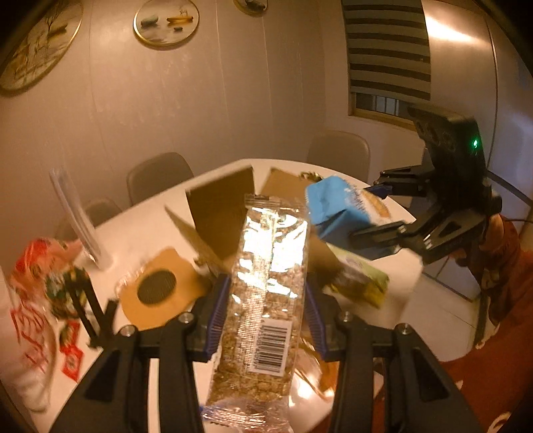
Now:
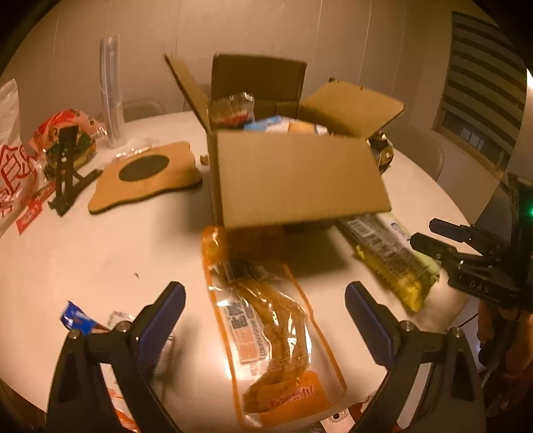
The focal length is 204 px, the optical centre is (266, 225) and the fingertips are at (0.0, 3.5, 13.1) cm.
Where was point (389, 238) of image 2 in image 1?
[349, 271]
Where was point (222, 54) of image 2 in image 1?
[191, 188]
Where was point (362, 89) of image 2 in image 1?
[300, 181]
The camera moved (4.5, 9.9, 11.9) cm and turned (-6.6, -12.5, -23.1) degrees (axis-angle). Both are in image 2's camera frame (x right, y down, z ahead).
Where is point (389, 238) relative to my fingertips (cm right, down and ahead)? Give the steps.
Match in image 1: (349, 271)
Lens distortion: too large to triangulate
Depth ≈ 19.4 cm
Right of the camera ≈ 13.5 cm
Down from the camera ≈ 1.4 cm
From the fingertips = (right, down, depth) − fingertips = (13.5, 1.4, 19.4) − (0.0, 3.5, 13.1) = (13.5, -2.1, 6.3) cm
Would the fingertips close on that exact spot? no
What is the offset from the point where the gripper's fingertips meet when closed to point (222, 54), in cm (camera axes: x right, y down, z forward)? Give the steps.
Match in image 1: (191, 188)
Lens distortion: too large to triangulate
Depth ≈ 18.8 cm
Right of the camera ≈ -5.6 cm
Down from the camera ≈ -21.8 cm
From the fingertips = (right, down, depth) − fingertips = (-5.6, -21.8, 18.8) − (0.0, 3.5, 13.1) = (-5.6, -25.3, 5.7) cm
Would the fingertips close on that exact spot? no
